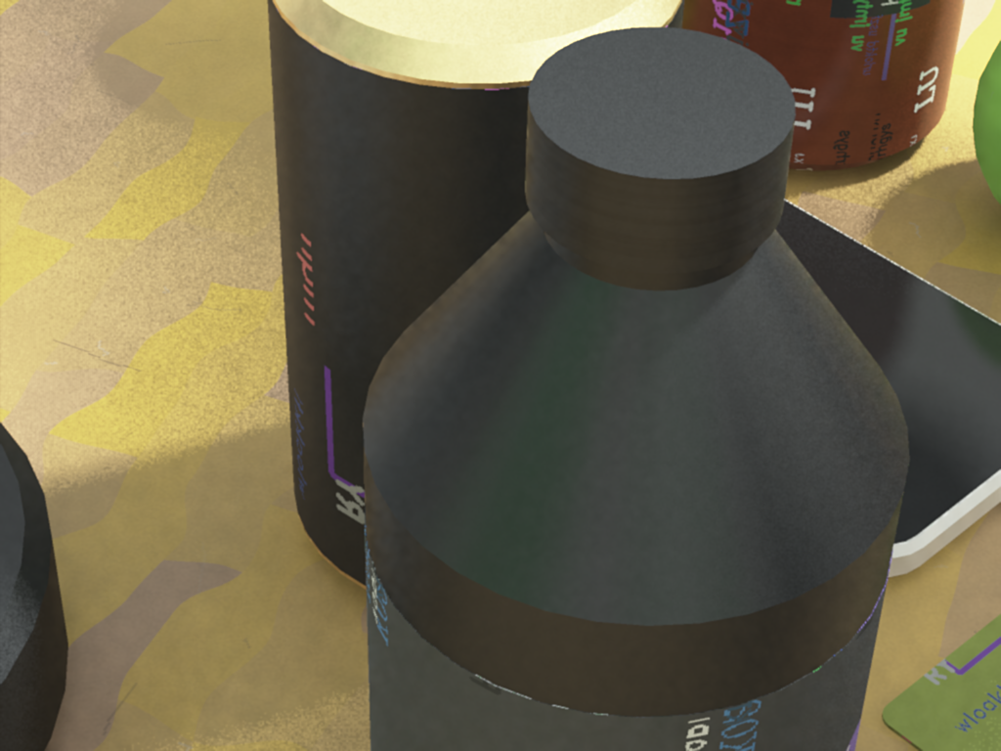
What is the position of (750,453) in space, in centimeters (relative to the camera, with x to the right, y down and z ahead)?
(2.9, 0.9, 26.2)

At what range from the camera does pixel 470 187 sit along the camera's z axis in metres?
0.348

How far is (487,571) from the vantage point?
0.266m

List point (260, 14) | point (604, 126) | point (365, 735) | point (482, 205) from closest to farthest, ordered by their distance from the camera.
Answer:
1. point (604, 126)
2. point (482, 205)
3. point (365, 735)
4. point (260, 14)

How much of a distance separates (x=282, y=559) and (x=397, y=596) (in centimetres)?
14.4

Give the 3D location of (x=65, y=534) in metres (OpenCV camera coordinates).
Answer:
(-0.082, 0.030, 0.429)

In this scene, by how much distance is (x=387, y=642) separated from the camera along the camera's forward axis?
293mm

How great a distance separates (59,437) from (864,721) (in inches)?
6.53

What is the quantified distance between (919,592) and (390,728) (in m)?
0.150

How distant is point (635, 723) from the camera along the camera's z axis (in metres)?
0.274

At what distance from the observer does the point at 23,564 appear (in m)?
0.375

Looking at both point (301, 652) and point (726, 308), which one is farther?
point (301, 652)

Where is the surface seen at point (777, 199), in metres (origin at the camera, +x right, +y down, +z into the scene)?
(0.031, -0.020, 0.256)

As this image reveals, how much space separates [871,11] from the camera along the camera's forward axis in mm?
486

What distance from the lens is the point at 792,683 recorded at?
0.277 meters

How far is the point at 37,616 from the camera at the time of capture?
1.218 ft

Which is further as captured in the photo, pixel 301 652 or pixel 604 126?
pixel 301 652

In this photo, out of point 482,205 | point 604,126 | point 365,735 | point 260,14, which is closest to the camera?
point 604,126

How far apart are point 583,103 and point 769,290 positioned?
0.103 feet

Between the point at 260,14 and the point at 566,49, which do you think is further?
the point at 260,14

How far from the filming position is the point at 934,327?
467mm

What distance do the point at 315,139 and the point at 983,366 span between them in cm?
16.6

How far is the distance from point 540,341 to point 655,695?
4.5 cm
